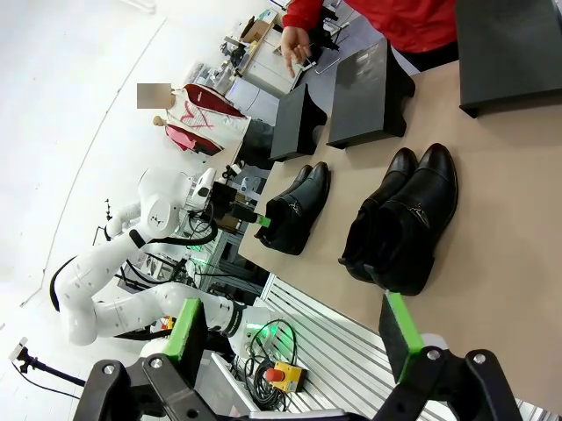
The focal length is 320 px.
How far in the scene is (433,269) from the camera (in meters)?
0.462

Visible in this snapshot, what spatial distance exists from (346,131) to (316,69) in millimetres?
3669

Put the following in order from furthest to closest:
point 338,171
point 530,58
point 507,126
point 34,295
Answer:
point 34,295 → point 338,171 → point 507,126 → point 530,58

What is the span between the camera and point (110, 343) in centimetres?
352.7

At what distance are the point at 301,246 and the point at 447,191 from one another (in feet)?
1.441

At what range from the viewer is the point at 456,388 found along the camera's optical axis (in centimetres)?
8.7

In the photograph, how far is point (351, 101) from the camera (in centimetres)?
74.0

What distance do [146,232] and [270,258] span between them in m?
0.396

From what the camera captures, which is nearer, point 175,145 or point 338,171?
point 338,171

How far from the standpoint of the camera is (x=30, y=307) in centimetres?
317.6

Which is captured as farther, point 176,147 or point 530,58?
point 176,147

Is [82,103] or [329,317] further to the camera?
[82,103]

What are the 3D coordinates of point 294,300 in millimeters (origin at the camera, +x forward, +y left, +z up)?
(1020, -42, -274)

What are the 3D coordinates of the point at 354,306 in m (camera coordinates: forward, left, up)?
(0.585, -0.139, -0.172)

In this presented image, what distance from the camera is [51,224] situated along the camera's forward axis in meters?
3.780

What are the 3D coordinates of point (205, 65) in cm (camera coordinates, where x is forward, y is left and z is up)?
(451.9, 119.0, 237.7)

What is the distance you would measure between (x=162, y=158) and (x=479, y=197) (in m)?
4.624

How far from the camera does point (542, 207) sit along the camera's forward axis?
325mm

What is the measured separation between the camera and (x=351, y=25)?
11.397 ft

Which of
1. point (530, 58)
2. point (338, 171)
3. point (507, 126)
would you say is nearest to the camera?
point (530, 58)

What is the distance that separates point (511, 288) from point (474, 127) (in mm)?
295

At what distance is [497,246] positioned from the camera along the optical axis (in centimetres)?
37.4

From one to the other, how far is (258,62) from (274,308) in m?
3.928
